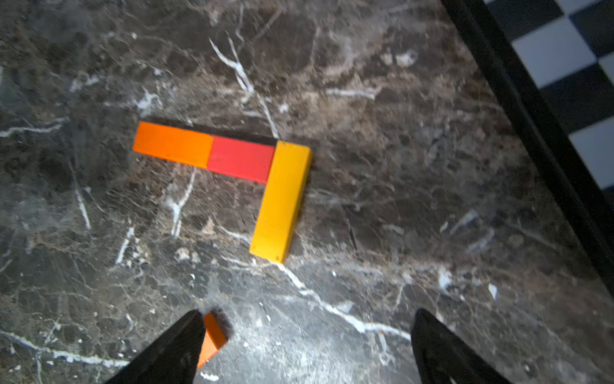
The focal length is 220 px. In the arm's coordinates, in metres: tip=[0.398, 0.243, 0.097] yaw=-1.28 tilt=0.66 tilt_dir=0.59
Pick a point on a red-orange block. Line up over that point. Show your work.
Red-orange block: pixel (240, 159)
Going straight down, the gripper lands at: (327, 281)
Offset right in the image: about -0.073 m
Offset up in the image: about 0.095 m
Image right, in the arm's axes = (cos(yaw), sin(yaw)) = (cos(-1.28), sin(-1.28)) = (0.287, -0.958)
Image up, in the arm's axes = (-sin(yaw), cos(yaw)) = (0.958, 0.287)
Move = offset right * image right + offset up * image up = -0.073 * (0.287, -0.958) + 0.095 * (0.958, 0.287) = (0.070, 0.097) m
New position = tip + move = (0.398, 0.243) + (0.070, 0.097) = (0.468, 0.340) m
Length of the move = sqrt(0.070^2 + 0.097^2) = 0.120 m
Already lined up (within 0.02 m)? 0.120 >= 0.02, so no
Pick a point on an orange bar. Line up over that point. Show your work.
Orange bar: pixel (169, 143)
Going straight down, the gripper lands at: (327, 281)
Offset right in the image: about -0.147 m
Offset up in the image: about 0.114 m
Image right, in the arm's axes = (cos(yaw), sin(yaw)) = (cos(-1.28), sin(-1.28)) = (0.287, -0.958)
Image up, in the arm's axes = (-sin(yaw), cos(yaw)) = (0.958, 0.287)
Move = offset right * image right + offset up * image up = -0.147 * (0.287, -0.958) + 0.114 * (0.958, 0.287) = (0.067, 0.174) m
New position = tip + move = (0.398, 0.243) + (0.067, 0.174) = (0.465, 0.417) m
Length of the move = sqrt(0.067^2 + 0.174^2) = 0.186 m
Already lined up (within 0.02 m)? 0.186 >= 0.02, so no
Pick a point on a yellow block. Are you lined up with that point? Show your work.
Yellow block: pixel (288, 172)
Going straight down, the gripper lands at: (327, 281)
Offset right in the image: about -0.028 m
Offset up in the image: about 0.081 m
Image right, in the arm's axes = (cos(yaw), sin(yaw)) = (cos(-1.28), sin(-1.28)) = (0.287, -0.958)
Image up, in the arm's axes = (-sin(yaw), cos(yaw)) = (0.958, 0.287)
Move = offset right * image right + offset up * image up = -0.028 * (0.287, -0.958) + 0.081 * (0.958, 0.287) = (0.070, 0.050) m
New position = tip + move = (0.398, 0.243) + (0.070, 0.050) = (0.468, 0.293) m
Length of the move = sqrt(0.070^2 + 0.050^2) = 0.086 m
Lined up (within 0.02 m)? 0.086 >= 0.02, so no
